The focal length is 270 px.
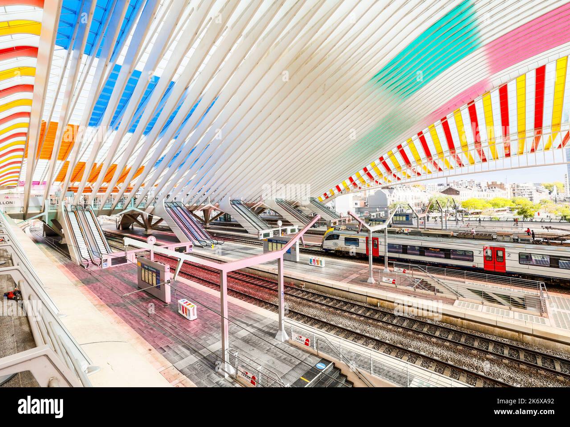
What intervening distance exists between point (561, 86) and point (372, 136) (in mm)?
13808

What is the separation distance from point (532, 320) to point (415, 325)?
3506mm

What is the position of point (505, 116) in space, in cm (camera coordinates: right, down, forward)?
(2005, -885, 2428)

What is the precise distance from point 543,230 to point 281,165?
27783mm

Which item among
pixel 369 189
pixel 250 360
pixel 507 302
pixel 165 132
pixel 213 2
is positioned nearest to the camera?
pixel 250 360

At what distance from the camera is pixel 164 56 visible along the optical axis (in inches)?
509

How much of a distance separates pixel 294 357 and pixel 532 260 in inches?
497

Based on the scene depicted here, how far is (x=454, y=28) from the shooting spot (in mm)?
13046

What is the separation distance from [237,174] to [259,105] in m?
8.22

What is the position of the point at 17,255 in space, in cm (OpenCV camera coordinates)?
(-427, 67, 429)

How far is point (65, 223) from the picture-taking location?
19.3m

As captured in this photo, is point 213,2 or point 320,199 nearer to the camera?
point 213,2

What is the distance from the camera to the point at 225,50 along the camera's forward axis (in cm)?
1035

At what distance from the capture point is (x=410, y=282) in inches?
493

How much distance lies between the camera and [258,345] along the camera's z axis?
738cm

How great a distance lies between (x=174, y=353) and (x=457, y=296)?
10.5 m

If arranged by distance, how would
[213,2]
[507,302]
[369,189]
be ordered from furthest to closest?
[369,189] → [507,302] → [213,2]

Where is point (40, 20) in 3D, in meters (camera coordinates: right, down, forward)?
(-7.59, -5.99, 8.33)

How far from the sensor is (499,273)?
539 inches

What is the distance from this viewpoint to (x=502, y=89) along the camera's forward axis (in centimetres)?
2132

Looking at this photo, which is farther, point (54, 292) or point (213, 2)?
point (54, 292)

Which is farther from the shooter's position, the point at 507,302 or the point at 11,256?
the point at 507,302
